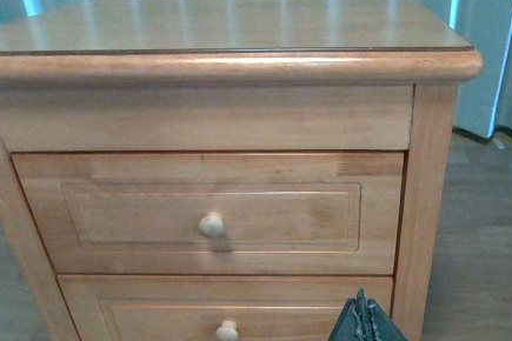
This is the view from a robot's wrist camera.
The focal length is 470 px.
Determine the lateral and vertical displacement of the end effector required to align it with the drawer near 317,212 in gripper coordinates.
0.4 cm to the left, 16.8 cm down

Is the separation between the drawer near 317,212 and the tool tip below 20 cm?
no

